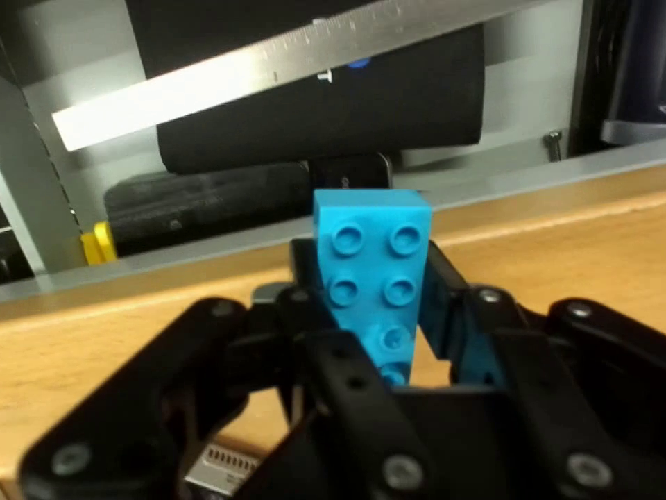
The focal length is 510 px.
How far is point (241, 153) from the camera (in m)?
0.331
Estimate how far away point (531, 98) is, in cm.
32.7
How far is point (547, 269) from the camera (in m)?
0.199
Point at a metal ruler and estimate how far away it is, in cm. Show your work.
Location: (245, 69)
Edge pixels: (292, 30), (306, 76)
Size in the image = √((306 − 292)² + (76 − 30)²) = 48 px
True size ≈ 2.7 cm
Depth = focal length × true size / size in the image = 510 × 2.7 / 48 = 28.7 cm
